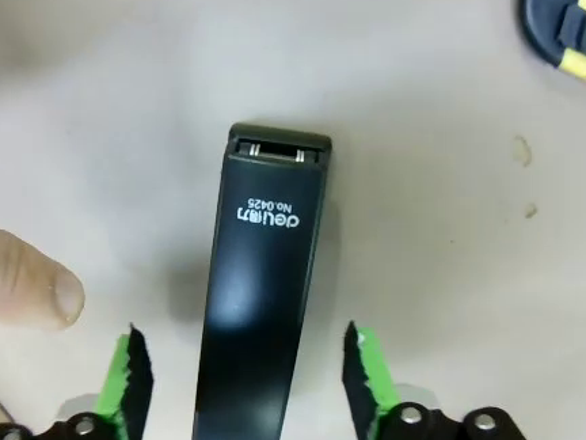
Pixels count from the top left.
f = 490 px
> What's the range from the camera to the small black stapler seen at column 259, row 334? A rough figure will do.
It's 5 inches away.
> What's the range from the camera to the spot at pixel column 60, row 437? A rough figure will do.
It's 4 inches away.
> What's the range from the camera to the spot at pixel column 407, row 90? A rough figure will do.
It's 6 inches away.
> What's the range from the camera to the spot at pixel column 486, row 386? A rough figure will do.
It's 8 inches away.
